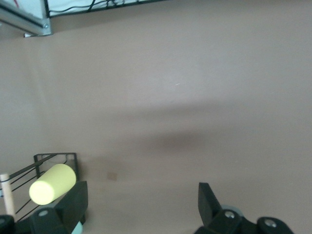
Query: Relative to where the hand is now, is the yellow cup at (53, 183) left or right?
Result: Left.
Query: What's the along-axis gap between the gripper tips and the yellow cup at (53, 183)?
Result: 25.7 cm.
